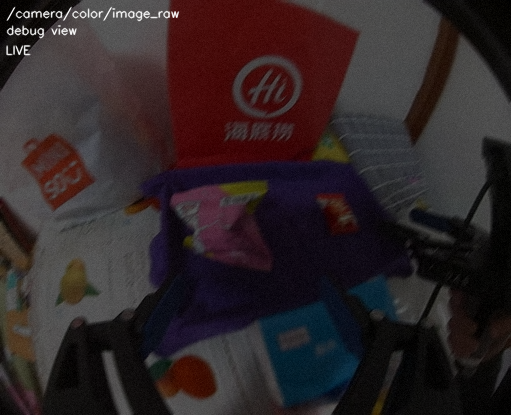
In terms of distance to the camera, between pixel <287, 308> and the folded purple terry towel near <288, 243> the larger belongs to the folded purple terry towel near <288, 243>.
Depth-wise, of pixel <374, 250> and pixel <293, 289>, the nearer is pixel <293, 289>.
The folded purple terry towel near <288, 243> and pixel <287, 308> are 9.6 cm apart.
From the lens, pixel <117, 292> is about 18.0 cm away.
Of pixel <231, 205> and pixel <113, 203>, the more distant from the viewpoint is pixel <113, 203>.
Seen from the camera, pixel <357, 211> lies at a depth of 29.8 cm.
